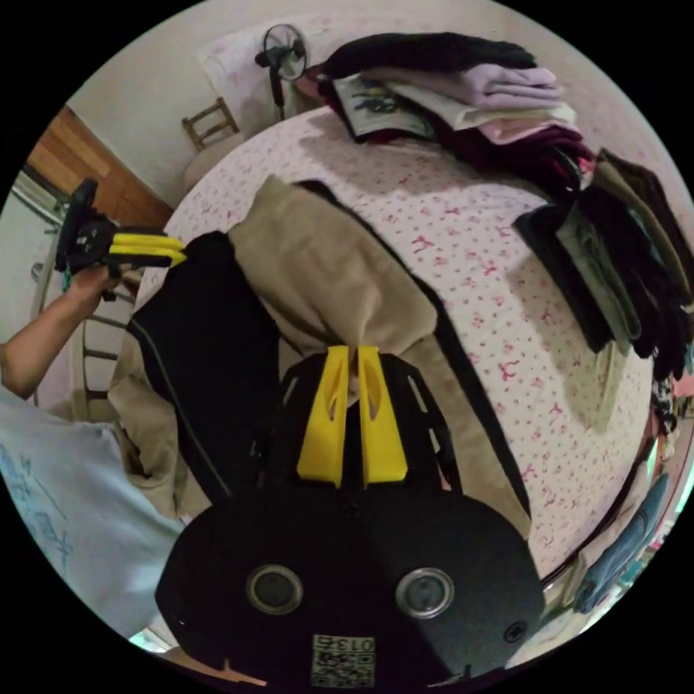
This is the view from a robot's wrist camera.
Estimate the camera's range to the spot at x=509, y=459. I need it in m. 0.187 meters
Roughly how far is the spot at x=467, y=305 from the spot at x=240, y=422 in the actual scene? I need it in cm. 31.7 centimeters
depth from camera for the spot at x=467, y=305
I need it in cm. 23.6 centimeters
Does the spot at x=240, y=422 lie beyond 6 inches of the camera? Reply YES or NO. YES
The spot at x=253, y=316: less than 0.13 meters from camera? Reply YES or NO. NO
